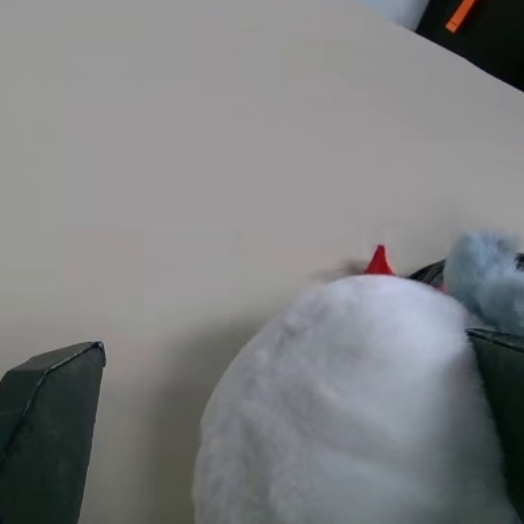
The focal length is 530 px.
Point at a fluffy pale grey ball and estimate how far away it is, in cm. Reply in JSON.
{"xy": [363, 438], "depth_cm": 9.0}
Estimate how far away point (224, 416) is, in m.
0.109
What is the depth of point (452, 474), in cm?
8.8
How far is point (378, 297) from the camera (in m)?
0.104
